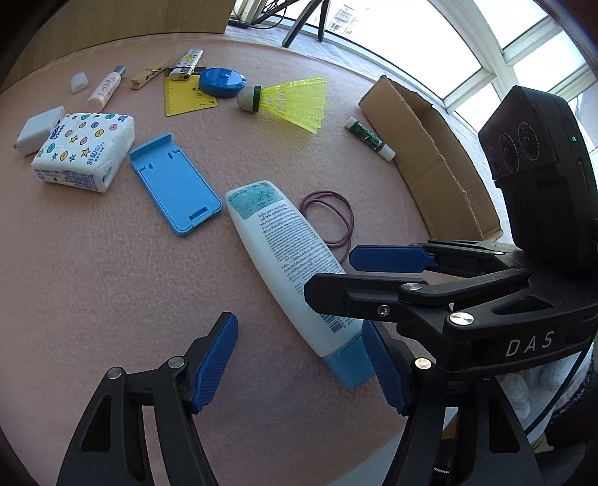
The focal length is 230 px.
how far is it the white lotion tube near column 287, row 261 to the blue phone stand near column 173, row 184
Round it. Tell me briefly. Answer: ~9cm
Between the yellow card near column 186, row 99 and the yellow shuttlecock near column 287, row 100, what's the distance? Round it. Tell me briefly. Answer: 10cm
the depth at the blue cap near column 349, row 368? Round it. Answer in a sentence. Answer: The depth is 12cm.
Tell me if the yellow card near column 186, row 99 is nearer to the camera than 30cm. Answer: yes
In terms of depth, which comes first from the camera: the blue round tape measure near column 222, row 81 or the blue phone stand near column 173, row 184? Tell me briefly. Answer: The blue phone stand, it seems.
